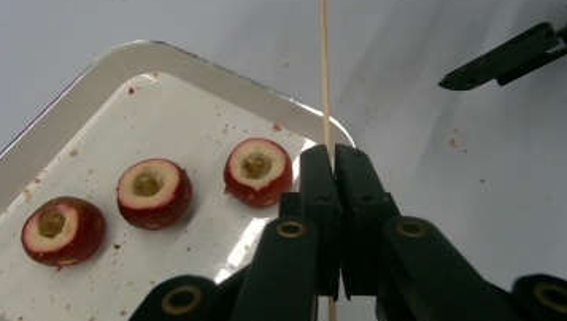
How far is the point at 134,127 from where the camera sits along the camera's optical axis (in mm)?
183

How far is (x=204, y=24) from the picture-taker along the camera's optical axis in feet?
0.714

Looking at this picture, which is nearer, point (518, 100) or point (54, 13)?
point (518, 100)

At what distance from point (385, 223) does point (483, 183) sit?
12.4cm

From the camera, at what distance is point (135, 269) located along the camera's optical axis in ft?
0.502

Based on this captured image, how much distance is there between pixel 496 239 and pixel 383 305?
0.114 metres

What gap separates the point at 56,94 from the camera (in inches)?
7.78

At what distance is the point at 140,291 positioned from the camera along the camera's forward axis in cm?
14.9

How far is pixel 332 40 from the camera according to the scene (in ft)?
0.685

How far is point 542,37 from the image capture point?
11.4 centimetres

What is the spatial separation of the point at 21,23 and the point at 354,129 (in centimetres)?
22.0

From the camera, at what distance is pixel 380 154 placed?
17.5 centimetres

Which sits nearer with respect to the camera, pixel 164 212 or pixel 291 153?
pixel 164 212

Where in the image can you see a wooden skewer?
[324,65]

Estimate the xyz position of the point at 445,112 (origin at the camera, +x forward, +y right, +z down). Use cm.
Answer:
(18.4, 8.9, -2.7)

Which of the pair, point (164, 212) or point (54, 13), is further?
point (54, 13)

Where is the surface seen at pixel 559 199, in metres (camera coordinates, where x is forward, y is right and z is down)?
(0.161, 0.134, 0.019)

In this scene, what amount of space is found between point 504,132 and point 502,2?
3.95 inches

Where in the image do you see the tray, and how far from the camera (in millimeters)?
(46,113), 170 millimeters
